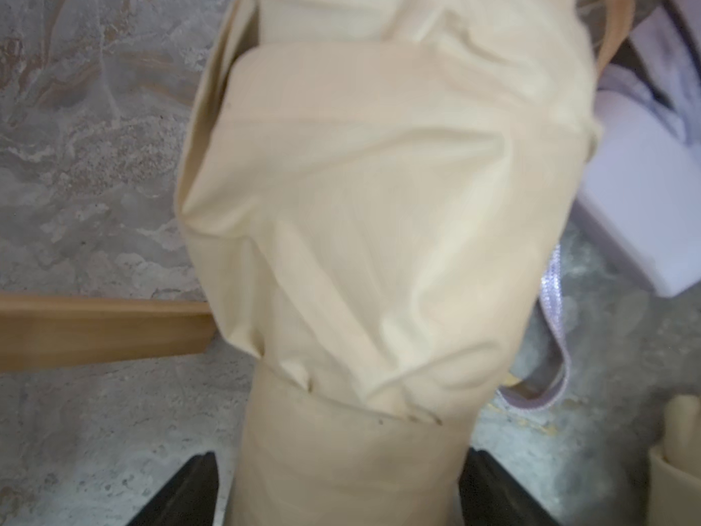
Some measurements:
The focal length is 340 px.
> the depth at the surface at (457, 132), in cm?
Close to 5.6 cm.
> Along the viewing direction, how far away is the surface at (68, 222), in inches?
Its depth is about 5.4 in.
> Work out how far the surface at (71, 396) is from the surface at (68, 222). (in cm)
About 6.6 cm apart.
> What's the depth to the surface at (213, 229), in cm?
Estimated at 6.3 cm.
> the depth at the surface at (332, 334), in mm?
It's 60 mm away.
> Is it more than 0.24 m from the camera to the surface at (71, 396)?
Nope.
